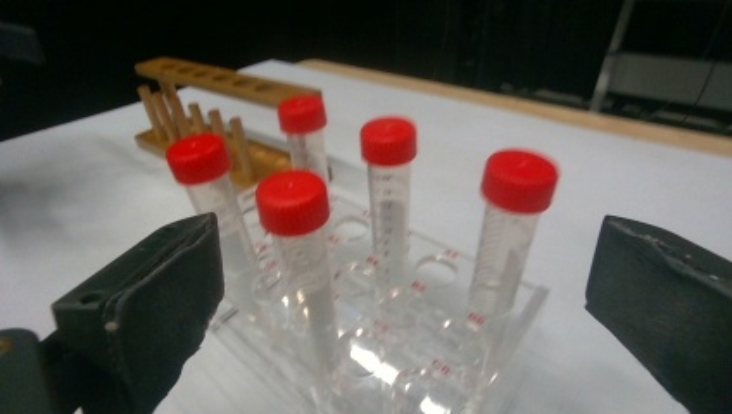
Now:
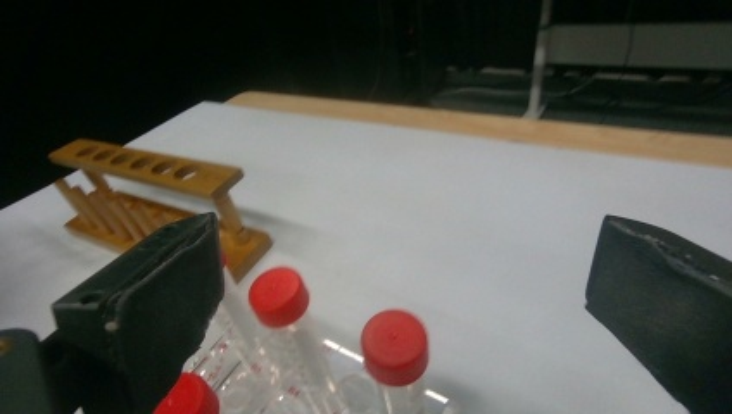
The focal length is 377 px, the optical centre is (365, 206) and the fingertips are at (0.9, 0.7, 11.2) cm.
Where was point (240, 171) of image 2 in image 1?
[319, 92]
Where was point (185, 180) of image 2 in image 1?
[266, 93]
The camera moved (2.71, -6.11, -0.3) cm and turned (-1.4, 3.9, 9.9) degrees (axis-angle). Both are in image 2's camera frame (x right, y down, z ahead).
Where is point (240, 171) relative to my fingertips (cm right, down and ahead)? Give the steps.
Same point in image 1: (319, 92)
Lens distortion: small
With the camera's turn undone = (319, 92) rotated by (1.4, -3.9, -9.9) degrees = (272, 92)
Shift in y = 92 - 171 = -79 px
Pixels from centre = 92 - 206 = -114 px
Depth = (focal length * move down - pixels from centre * move ahead) / shift = (377 * (-6.11) - (-114) * (-0.3)) / (-79) = (-2303.47 - 34.2) / (-79) = -2337.67 / (-79) = 29.6 cm
Right of the camera = (x - centre x) * depth / focal length = (240 - 365) * 29.6 / 377 = -9.8 cm
Down from the camera = (y - centre y) * depth / focal length = (171 - 206) * 29.6 / 377 = -2.7 cm
Offset = (right, down, depth) - fingertips = (-9.8, -2.7, 29.6) - (0.9, 0.7, 11.2) = (-10.7, -3.4, 18.4) cm
Would closing now pinch that exact spot? no
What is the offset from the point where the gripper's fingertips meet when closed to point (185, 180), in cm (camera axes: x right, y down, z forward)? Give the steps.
Same point in image 1: (266, 93)
Lens distortion: small
With the camera's turn undone = (266, 93) rotated by (1.4, -3.9, -9.9) degrees = (218, 102)
Shift in y = 102 - 180 = -78 px
Pixels from centre = 102 - 206 = -104 px
Depth = (focal length * move down - pixels from centre * move ahead) / shift = (377 * (-6.11) - (-104) * (-0.3)) / (-78) = (-2303.47 - 31.2) / (-78) = -2334.67 / (-78) = 29.9 cm
Right of the camera = (x - centre x) * depth / focal length = (185 - 365) * 29.9 / 377 = -14.3 cm
Down from the camera = (y - centre y) * depth / focal length = (180 - 206) * 29.9 / 377 = -2.1 cm
Offset = (right, down, depth) - fingertips = (-14.3, -2.1, 29.9) - (0.9, 0.7, 11.2) = (-15.2, -2.8, 18.7) cm
Would closing now pinch that exact spot? no
